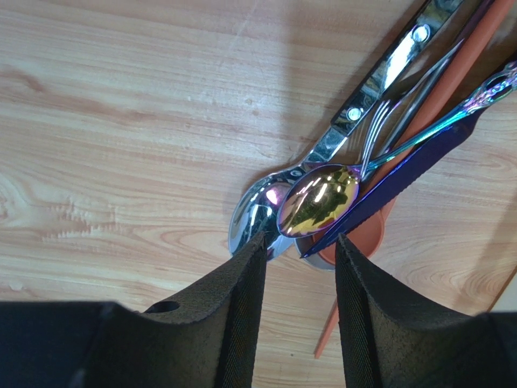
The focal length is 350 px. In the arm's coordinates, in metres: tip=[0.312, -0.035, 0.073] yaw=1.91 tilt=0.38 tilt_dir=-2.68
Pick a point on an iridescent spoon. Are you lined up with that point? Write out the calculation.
Iridescent spoon: pixel (319, 200)
Where the gripper would land: (305, 192)
Gap right in the image ~ 0.007 m
Gap up in the image ~ -0.005 m
Image right, in the arm's axes = (cos(yaw), sin(yaw)) = (cos(1.91), sin(1.91)) = (-0.333, 0.943)
Image up, in the arm's axes = (-sin(yaw), cos(yaw)) = (-0.943, -0.333)
Move = gap right * image right + gap up * image up = 0.007 * (-0.333, 0.943) + (-0.005) * (-0.943, -0.333) = (0.002, 0.008) m
Goal = tip + move = (0.312, -0.035) + (0.002, 0.008) = (0.314, -0.027) m
Distance to move = sqrt(0.002**2 + 0.008**2) = 0.008 m
Lined up (within 0.02 m)? 0.008 < 0.02, so yes
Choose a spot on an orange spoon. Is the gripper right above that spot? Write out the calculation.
Orange spoon: pixel (367, 234)
Where the gripper would land: (305, 192)
Gap right in the image ~ 0.037 m
Gap up in the image ~ -0.030 m
Image right, in the arm's axes = (cos(yaw), sin(yaw)) = (cos(1.91), sin(1.91)) = (-0.333, 0.943)
Image up, in the arm's axes = (-sin(yaw), cos(yaw)) = (-0.943, -0.333)
Move = gap right * image right + gap up * image up = 0.037 * (-0.333, 0.943) + (-0.030) * (-0.943, -0.333) = (0.016, 0.045) m
Goal = tip + move = (0.312, -0.035) + (0.016, 0.045) = (0.328, 0.010) m
Distance to move = sqrt(0.016**2 + 0.045**2) = 0.048 m
Lined up (within 0.02 m)? 0.048 >= 0.02, so no
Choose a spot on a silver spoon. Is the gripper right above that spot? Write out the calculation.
Silver spoon: pixel (252, 222)
Where the gripper would land: (305, 192)
Gap right in the image ~ -0.030 m
Gap up in the image ~ -0.019 m
Image right, in the arm's axes = (cos(yaw), sin(yaw)) = (cos(1.91), sin(1.91)) = (-0.333, 0.943)
Image up, in the arm's axes = (-sin(yaw), cos(yaw)) = (-0.943, -0.333)
Move = gap right * image right + gap up * image up = -0.030 * (-0.333, 0.943) + (-0.019) * (-0.943, -0.333) = (0.028, -0.022) m
Goal = tip + move = (0.312, -0.035) + (0.028, -0.022) = (0.340, -0.057) m
Distance to move = sqrt(0.028**2 + (-0.022)**2) = 0.036 m
Lined up (within 0.02 m)? 0.036 >= 0.02, so no
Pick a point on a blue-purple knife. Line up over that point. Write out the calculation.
Blue-purple knife: pixel (413, 166)
Where the gripper would land: (305, 192)
Gap right in the image ~ 0.057 m
Gap up in the image ~ 0.015 m
Image right, in the arm's axes = (cos(yaw), sin(yaw)) = (cos(1.91), sin(1.91)) = (-0.333, 0.943)
Image up, in the arm's axes = (-sin(yaw), cos(yaw)) = (-0.943, -0.333)
Move = gap right * image right + gap up * image up = 0.057 * (-0.333, 0.943) + 0.015 * (-0.943, -0.333) = (-0.033, 0.049) m
Goal = tip + move = (0.312, -0.035) + (-0.033, 0.049) = (0.279, 0.014) m
Distance to move = sqrt((-0.033)**2 + 0.049**2) = 0.059 m
Already lined up (within 0.02 m)? 0.059 >= 0.02, so no
